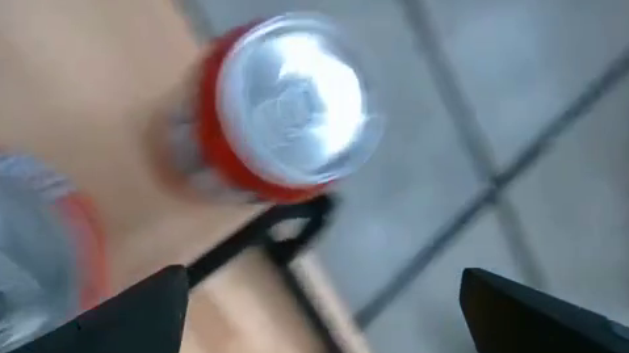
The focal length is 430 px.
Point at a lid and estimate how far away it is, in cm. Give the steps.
Location: (300, 117)
Opposite edges: (268, 21), (322, 183)
Span in pixels = √((322 − 268)² + (183 − 21)²) = 171 px
Real span ≈ 5.4 cm
Depth = focal length × real span / span in pixels = 430 × 5.4 / 171 = 13.6 cm
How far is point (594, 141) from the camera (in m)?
2.337
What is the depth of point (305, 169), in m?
0.138
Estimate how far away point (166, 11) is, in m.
0.236
